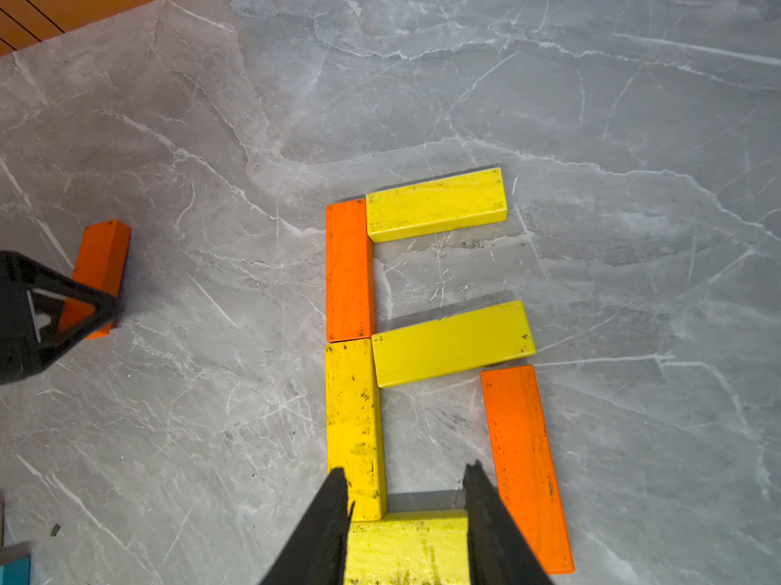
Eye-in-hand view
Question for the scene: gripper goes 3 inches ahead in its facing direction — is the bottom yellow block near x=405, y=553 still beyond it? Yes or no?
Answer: no
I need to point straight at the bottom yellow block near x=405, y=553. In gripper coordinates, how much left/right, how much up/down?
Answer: left by 0.1 inches; down by 3.9 inches
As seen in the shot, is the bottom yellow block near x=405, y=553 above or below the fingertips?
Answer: below
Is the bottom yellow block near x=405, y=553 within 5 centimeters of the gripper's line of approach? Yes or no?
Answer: no
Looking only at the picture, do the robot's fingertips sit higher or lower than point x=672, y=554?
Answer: higher
